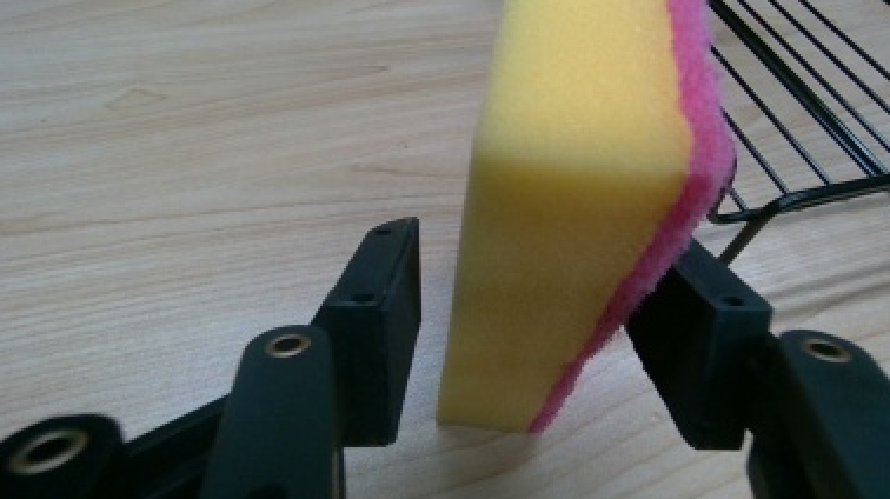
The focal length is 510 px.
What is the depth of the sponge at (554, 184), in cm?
6.3
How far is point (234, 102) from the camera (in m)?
0.210
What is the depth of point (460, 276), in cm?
8.6
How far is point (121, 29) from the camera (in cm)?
22.9
